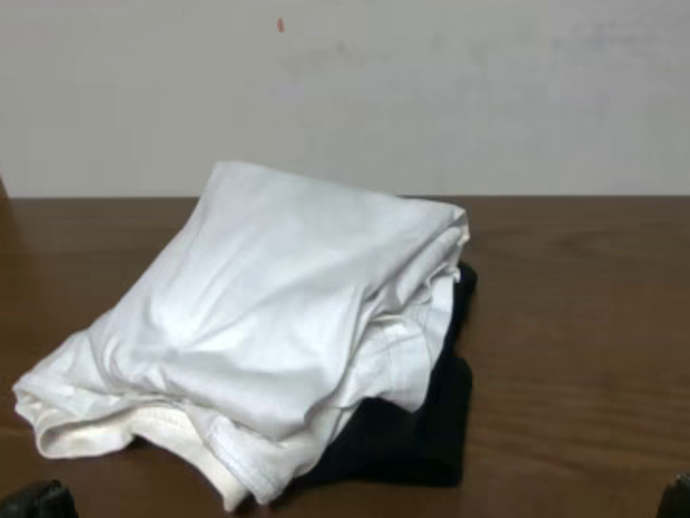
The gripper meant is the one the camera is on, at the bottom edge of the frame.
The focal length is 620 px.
Q1. How much do the fingers need to go left or right to get in line with the white garment at <278, 323>, in mm? Digits only. Count right as positive.
A1. -45

Q2. The dark cloth at <396, 448>: left or right of the hand?
A2. right

Q3. tcp to the white garment at <278, 323> along the approach axis, how far
[mm] Digits only.
A3. 194

Q4. What distance along the pointing axis separates the jaws from the dark cloth at <396, 448>, in mm? Digits only.
A4. 162

